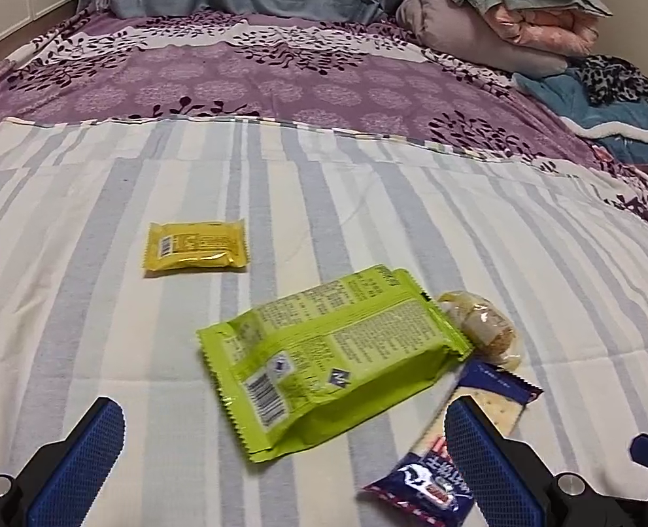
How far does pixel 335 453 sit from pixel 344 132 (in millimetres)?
525

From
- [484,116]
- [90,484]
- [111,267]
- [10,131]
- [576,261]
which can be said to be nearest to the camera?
[90,484]

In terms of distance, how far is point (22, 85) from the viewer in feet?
2.090

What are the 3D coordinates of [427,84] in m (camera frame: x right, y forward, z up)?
(0.266, 0.913, 0.445)

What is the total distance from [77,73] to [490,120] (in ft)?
3.063

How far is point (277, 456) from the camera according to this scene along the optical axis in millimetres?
191

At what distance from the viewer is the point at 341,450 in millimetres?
200

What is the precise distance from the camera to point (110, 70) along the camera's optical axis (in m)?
0.707

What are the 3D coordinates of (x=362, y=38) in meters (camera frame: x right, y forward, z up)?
(0.134, 1.108, 0.695)

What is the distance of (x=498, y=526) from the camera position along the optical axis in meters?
0.073

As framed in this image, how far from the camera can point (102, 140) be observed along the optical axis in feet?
1.587

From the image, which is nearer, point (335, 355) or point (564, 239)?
point (335, 355)

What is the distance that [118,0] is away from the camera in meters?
1.005

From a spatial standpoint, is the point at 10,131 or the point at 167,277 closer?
the point at 167,277

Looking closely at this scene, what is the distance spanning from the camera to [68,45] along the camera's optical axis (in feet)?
2.668

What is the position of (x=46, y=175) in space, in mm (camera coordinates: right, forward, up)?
(-289, 345, 99)

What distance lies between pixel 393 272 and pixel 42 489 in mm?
220

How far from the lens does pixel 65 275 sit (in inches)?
9.87

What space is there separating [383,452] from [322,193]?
24.7 centimetres

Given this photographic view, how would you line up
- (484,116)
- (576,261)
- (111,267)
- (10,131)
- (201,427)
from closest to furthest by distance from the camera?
1. (201,427)
2. (111,267)
3. (576,261)
4. (10,131)
5. (484,116)

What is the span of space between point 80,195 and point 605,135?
1.289m

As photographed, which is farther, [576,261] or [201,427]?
[576,261]

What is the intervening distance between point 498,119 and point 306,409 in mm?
912
